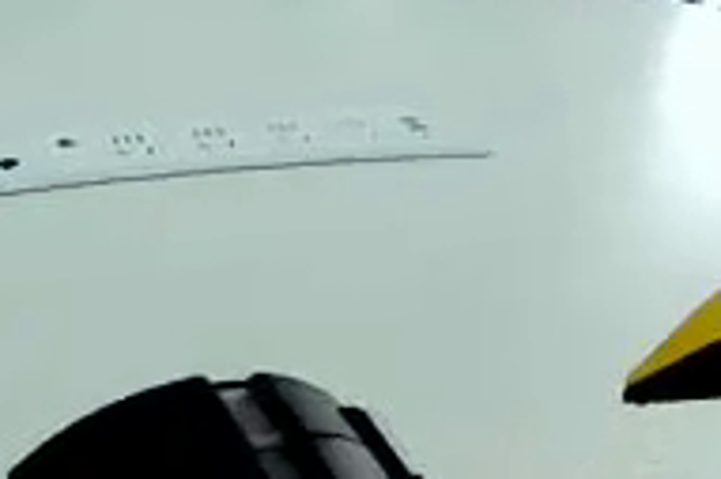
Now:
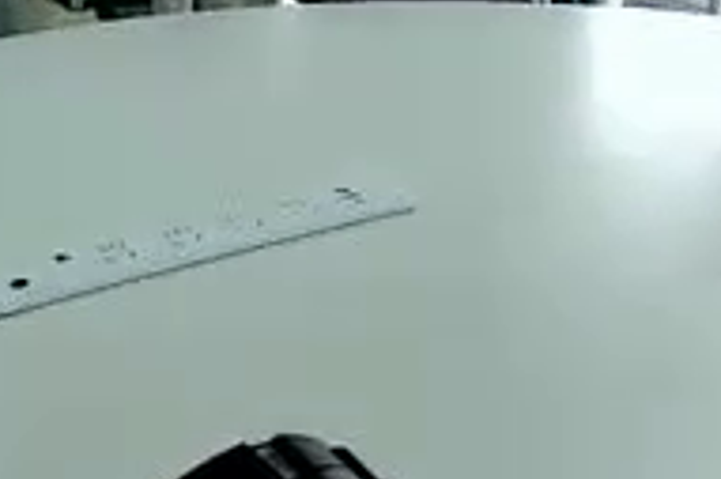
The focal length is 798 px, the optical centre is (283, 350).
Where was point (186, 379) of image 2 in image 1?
[178, 297]
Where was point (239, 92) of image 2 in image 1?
[308, 12]
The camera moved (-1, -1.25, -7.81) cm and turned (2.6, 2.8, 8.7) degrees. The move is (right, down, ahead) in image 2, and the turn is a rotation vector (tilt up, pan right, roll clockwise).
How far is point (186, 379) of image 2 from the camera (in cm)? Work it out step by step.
Match in image 1: (178, 297)
Lens distortion: small
Corrected for the turn = (178, 297) rotated by (-2.6, -2.8, -8.7) degrees = (134, 352)
Shift in x = 134 - 186 = -52 px
Pixels from centre = 134 - 283 = -149 px
Depth = (focal length * move right - pixels from centre * move ahead) / shift = (798 * (-1) - (-149) * (-7.81)) / (-52) = (-798 - 1163.69) / (-52) = -1961.69 / (-52) = 37.7 cm
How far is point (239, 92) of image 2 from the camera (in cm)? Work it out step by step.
Match in image 1: (308, 12)
Lens distortion: too large to triangulate
Depth: about 73.1 cm
